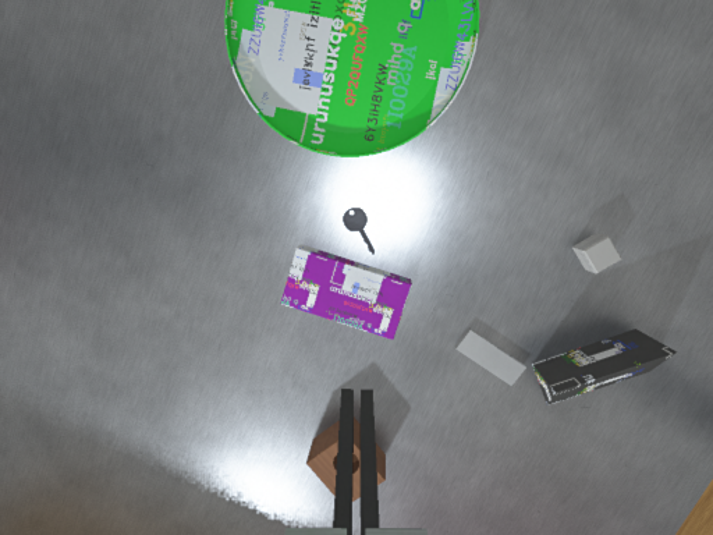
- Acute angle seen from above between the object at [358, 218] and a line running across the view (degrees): 53
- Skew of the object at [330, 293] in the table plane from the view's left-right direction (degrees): 17
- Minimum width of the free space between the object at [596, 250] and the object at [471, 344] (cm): 11.0
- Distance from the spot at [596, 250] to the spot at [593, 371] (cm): 10.8
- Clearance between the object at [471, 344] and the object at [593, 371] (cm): 0.8
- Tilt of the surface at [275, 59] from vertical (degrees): 90
